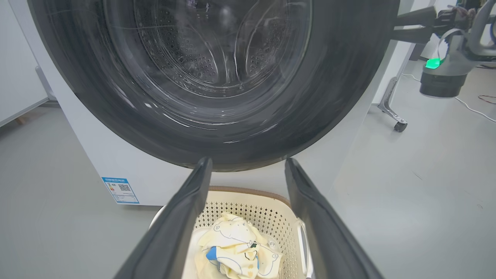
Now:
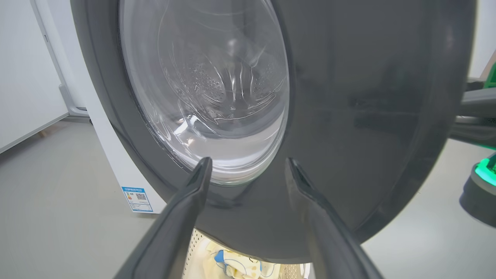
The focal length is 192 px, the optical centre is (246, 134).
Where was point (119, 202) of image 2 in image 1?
[103, 193]
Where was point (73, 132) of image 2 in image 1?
[54, 119]
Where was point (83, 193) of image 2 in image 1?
[64, 184]
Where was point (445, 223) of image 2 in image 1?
[448, 210]
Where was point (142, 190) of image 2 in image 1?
[125, 180]
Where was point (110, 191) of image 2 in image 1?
[93, 181]
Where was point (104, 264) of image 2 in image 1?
[85, 262]
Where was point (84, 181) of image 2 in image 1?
[64, 171]
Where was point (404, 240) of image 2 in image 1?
[408, 228]
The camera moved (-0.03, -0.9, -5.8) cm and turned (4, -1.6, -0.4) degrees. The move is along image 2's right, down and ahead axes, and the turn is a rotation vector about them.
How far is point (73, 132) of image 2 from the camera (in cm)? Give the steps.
Same point in image 1: (54, 119)
Lens distortion: too large to triangulate
Depth by eye: about 101.9 cm
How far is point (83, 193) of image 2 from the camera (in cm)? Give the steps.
Same point in image 1: (64, 184)
Lens distortion: too large to triangulate
Depth by eye: about 66.5 cm
